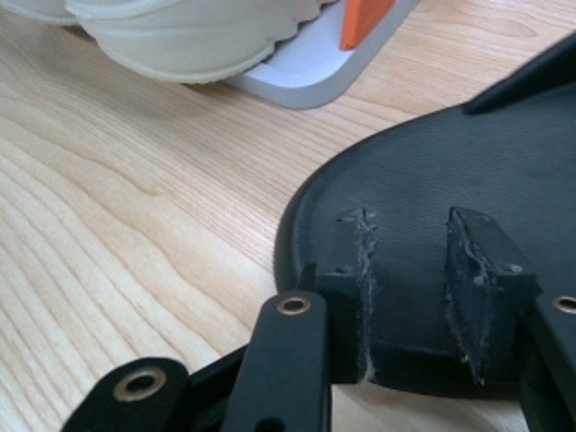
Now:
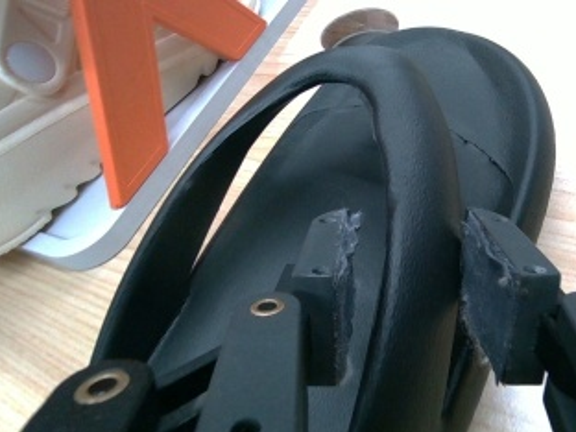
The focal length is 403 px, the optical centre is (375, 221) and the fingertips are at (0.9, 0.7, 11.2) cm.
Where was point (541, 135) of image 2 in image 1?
out of view
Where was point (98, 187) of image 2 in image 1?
[318, 29]
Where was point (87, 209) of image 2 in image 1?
[309, 48]
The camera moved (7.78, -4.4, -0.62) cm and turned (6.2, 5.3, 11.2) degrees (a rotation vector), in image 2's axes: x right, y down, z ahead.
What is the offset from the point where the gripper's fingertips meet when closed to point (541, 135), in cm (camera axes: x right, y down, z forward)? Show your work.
In image 1: out of view, so can't triangulate
Estimated depth ≈ 13.9 cm
Right of the camera = (x - centre x) × depth / focal length = (541 - 375) × 13.9 / 403 = 5.7 cm
Down from the camera = (y - centre y) × depth / focal length = (135 - 221) × 13.9 / 403 = -3.0 cm
From the fingertips = (right, down, depth) - fingertips = (5.7, -3.0, 13.9) - (0.9, 0.7, 11.2) = (4.8, -3.7, 2.7) cm
Is that point where the fingertips would close? no
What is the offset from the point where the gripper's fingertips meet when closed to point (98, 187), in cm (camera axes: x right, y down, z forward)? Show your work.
In image 1: (318, 29)
Lens distortion: small
Without the rotation = (318, 29) rotated by (-6.2, -5.3, -11.2) degrees = (251, 94)
Shift in x = 251 - 98 = 153 px
Pixels from centre = 251 - 375 = -124 px
Depth = (focal length × move right - pixels from centre × move ahead) / shift = (403 × 7.78 - (-124) × (-0.62)) / 153 = (3135.34 - 76.88) / 153 = 3058.46 / 153 = 20.0 cm
Right of the camera ≈ -13.9 cm
Down from the camera ≈ -1.7 cm
From the fingertips = (right, down, depth) - fingertips = (-13.9, -1.7, 20.0) - (0.9, 0.7, 11.2) = (-14.8, -2.4, 8.8) cm
Is that point where the fingertips would close? no
